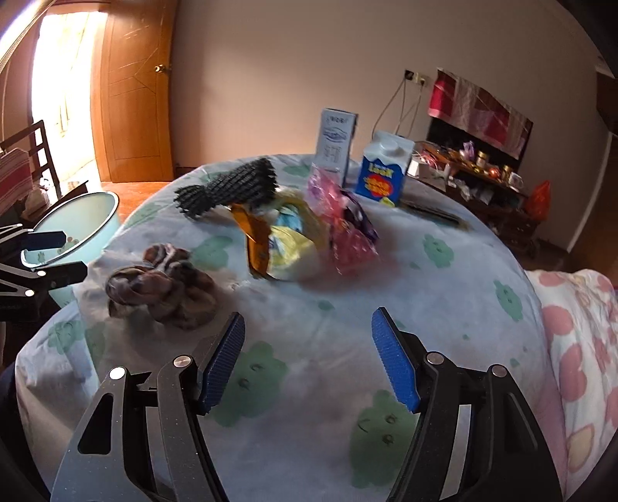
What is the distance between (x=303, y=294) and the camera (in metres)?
0.202

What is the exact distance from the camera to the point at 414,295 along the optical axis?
0.700 feet

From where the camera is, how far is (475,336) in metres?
0.171

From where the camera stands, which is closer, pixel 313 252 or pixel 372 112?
pixel 313 252

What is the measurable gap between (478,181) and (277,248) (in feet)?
5.580

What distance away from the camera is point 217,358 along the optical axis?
77mm

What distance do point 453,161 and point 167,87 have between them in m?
2.025

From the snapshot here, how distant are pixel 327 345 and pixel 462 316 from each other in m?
0.140

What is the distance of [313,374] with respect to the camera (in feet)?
0.465

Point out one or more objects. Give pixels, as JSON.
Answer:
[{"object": "pink flowered bedcover", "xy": [579, 347]}]

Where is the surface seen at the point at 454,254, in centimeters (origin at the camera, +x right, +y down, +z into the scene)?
(19.8, 0.1, 27.2)

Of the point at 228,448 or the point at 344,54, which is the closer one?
the point at 228,448

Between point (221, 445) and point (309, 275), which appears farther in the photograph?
point (309, 275)

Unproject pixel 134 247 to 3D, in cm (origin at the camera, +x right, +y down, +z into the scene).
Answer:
(-18.2, -0.6, 20.6)

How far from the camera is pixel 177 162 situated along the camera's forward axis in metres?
1.724

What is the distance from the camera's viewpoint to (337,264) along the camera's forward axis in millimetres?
200

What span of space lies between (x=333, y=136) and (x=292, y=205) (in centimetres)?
19.3

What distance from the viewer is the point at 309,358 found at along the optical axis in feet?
0.500
